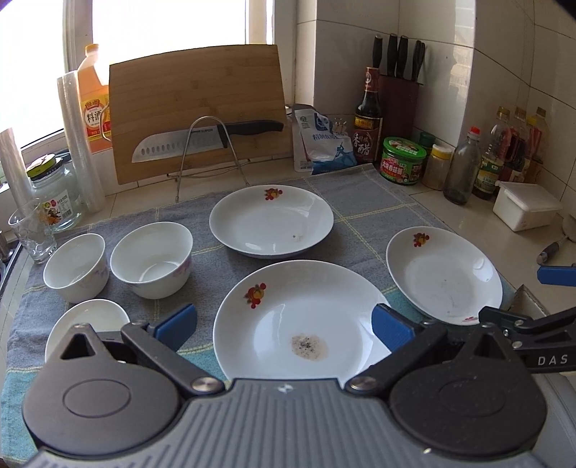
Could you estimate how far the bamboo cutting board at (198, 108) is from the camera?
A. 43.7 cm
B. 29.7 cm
A
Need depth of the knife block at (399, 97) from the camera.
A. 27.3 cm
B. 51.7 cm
B
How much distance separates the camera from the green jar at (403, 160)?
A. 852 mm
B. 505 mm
B
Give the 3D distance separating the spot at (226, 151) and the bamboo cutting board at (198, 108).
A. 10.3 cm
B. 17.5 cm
A
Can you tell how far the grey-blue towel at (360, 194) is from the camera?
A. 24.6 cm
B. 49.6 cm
B
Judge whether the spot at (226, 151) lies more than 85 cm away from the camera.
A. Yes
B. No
B
